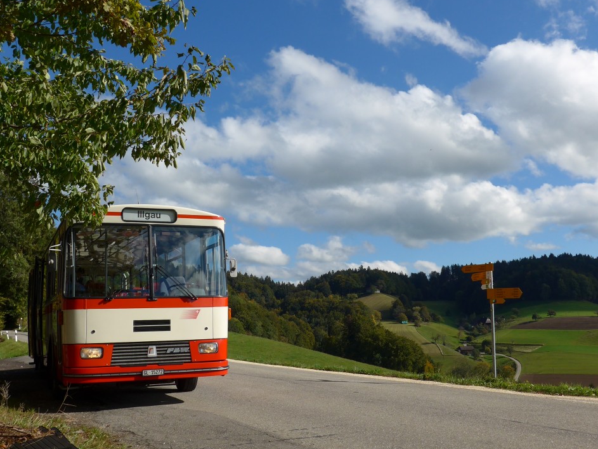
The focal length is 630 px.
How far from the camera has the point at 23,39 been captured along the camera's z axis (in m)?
6.76

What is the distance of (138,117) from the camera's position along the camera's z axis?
6.82 m

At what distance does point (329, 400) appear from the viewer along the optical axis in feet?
34.2

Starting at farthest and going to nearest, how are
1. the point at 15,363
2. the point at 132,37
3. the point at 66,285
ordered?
the point at 15,363 > the point at 66,285 > the point at 132,37

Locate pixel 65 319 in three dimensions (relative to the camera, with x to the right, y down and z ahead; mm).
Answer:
(-3441, 1397, 9219)

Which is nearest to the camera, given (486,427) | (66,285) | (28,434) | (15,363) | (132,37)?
(28,434)

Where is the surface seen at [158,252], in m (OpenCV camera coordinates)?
(-2.21, 0.45, 9.87)

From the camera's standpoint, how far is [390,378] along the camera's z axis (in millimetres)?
15668

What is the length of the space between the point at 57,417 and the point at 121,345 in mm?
1338

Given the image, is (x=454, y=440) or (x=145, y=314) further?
(x=145, y=314)

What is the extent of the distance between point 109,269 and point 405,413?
191 inches

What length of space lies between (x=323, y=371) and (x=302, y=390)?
6.64 meters

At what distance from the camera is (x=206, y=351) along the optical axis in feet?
32.5

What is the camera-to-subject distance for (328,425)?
7886mm

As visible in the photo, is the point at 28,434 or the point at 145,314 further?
the point at 145,314

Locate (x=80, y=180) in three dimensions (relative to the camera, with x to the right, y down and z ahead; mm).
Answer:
(-2475, -500, 7072)

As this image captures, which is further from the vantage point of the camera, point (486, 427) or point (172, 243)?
point (172, 243)

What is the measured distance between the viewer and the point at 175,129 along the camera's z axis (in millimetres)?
6995

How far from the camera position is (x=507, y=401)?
10.2 m

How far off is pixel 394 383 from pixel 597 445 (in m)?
7.31

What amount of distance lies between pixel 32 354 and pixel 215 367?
9.24m

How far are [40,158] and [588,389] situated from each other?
1019 cm

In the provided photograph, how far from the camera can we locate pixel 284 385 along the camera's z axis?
13.0m
